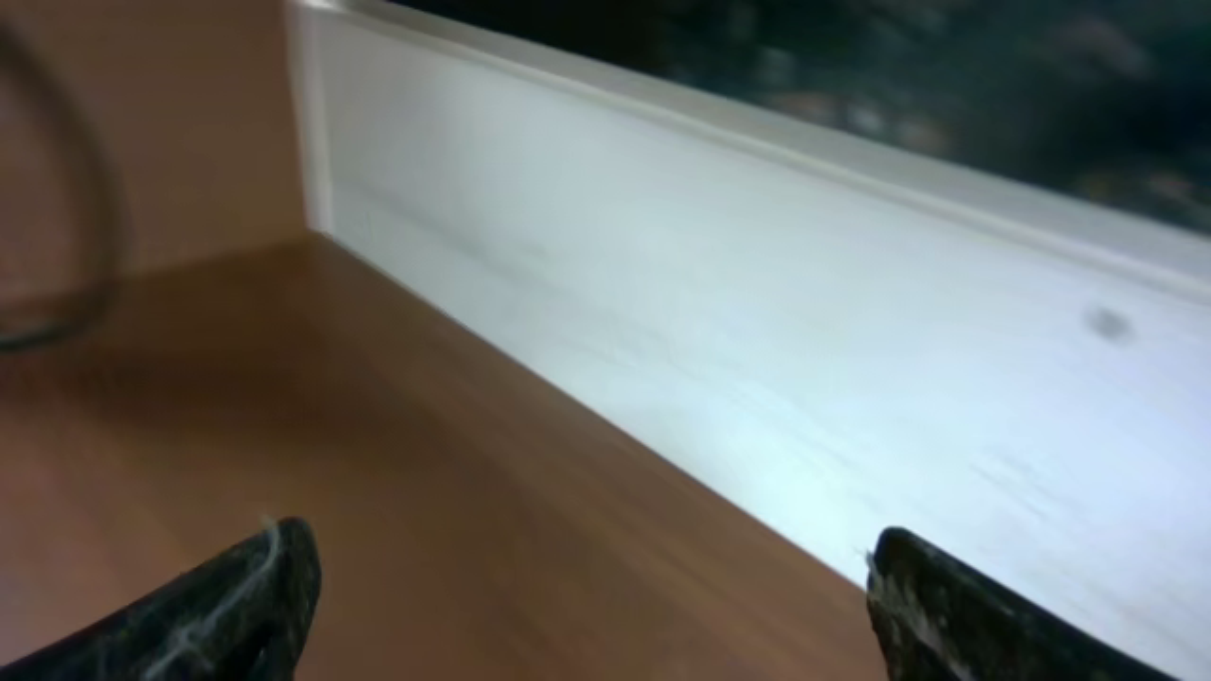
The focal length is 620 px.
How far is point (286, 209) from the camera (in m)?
1.01
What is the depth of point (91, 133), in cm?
76.5
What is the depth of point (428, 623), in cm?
51.2
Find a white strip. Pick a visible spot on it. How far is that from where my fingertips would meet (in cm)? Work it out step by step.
Where the fingertips would meet: at (599, 563), depth ≈ 9.5 cm
White strip: at (894, 339), depth ≈ 50.9 cm
Forward = object depth − fingertip depth = 50.9 − 9.5 = 41.4 cm
Right of the fingertips ≈ 24.4 cm
Down from the fingertips ≈ -3.3 cm
Distance = √(forward² + right² + down²) = √(41.4² + 24.4² + (-3.3)²) = 48.2 cm
